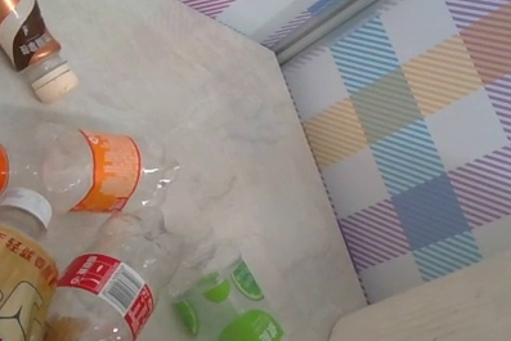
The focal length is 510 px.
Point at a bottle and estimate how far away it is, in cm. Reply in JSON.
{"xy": [88, 171], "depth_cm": 32.4}
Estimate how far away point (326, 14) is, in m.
0.77
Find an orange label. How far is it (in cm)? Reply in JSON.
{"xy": [117, 158], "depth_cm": 34.1}
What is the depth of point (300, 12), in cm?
76.3
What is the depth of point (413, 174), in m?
0.74
